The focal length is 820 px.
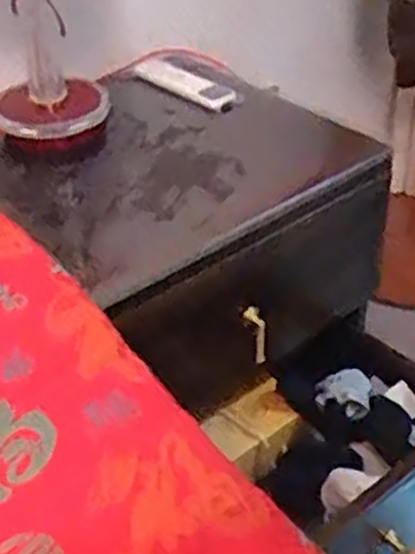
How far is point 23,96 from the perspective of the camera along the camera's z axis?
3.746ft

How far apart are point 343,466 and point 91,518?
0.601 metres

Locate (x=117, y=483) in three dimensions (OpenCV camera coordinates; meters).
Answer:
(-0.059, 0.137, 0.536)

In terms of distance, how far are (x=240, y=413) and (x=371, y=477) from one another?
19.0 cm

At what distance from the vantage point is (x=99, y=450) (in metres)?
0.560

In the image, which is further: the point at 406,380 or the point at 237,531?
the point at 406,380

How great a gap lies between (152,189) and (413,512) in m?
0.501

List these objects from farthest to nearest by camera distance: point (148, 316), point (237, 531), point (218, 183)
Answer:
point (218, 183), point (148, 316), point (237, 531)

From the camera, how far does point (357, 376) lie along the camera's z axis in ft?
3.676

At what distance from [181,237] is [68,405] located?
35.6 centimetres

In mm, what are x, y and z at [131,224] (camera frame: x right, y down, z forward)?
(-82, -56, 917)

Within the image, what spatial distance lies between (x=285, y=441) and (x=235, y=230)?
321 mm

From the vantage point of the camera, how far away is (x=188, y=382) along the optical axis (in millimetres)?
988

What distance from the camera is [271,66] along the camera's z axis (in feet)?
4.714

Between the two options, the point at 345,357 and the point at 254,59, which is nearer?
the point at 345,357

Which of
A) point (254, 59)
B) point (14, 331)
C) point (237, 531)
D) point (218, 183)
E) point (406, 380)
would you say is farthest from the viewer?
point (254, 59)

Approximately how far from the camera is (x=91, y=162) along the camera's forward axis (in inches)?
41.52

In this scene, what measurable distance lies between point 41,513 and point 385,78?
1.263 meters

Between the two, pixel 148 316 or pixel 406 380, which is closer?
pixel 148 316

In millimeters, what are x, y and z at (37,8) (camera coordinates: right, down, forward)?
(-205, -323, 1037)

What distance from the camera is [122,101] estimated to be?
1131 millimetres

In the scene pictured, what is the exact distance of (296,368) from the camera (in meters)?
1.116

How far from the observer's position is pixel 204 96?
3.710ft
